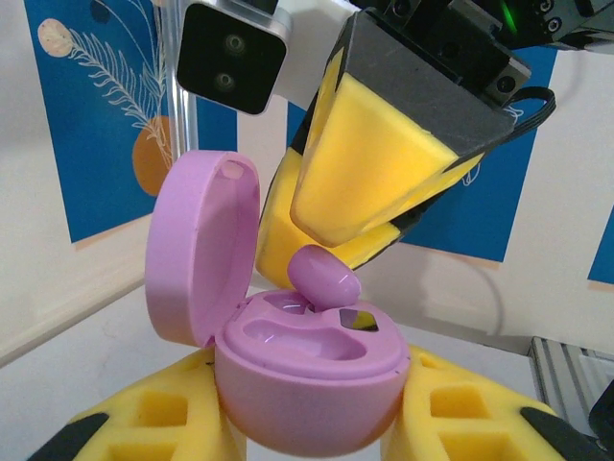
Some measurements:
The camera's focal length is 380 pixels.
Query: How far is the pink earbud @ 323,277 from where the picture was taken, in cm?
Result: 9.6 centimetres
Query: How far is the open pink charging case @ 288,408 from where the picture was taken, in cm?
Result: 7.2 centimetres
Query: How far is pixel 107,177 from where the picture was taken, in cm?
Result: 66.2 centimetres
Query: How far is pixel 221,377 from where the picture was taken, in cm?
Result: 7.9 centimetres
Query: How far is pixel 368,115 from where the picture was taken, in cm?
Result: 8.8 centimetres
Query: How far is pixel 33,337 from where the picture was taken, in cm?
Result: 58.5 centimetres
